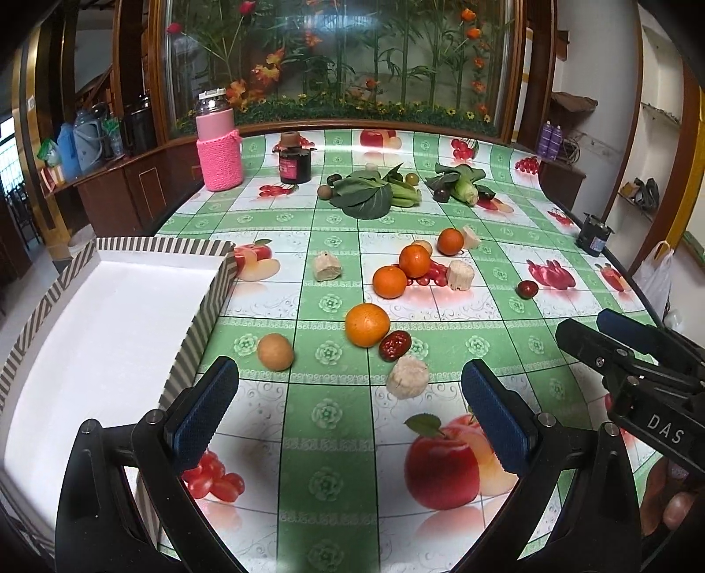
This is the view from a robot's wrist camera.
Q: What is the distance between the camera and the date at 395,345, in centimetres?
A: 19.5 centimetres.
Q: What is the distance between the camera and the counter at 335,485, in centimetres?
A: 13.1 centimetres.
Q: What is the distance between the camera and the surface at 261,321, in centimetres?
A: 22.4 centimetres.
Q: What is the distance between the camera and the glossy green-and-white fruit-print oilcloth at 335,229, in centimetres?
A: 33.4 centimetres.
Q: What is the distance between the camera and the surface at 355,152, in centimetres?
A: 53.7 centimetres.
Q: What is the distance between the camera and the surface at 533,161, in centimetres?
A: 51.7 centimetres.
